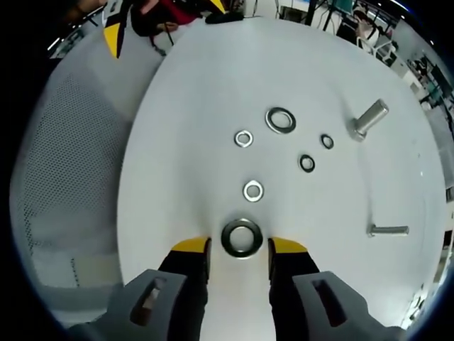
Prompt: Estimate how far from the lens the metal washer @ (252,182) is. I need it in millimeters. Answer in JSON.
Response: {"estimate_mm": 133}

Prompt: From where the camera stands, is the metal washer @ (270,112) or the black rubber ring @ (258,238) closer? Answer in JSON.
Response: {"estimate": "black rubber ring"}

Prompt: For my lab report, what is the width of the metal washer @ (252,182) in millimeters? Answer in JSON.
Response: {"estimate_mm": 18}

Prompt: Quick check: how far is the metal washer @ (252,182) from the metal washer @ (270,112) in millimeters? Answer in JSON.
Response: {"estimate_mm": 81}

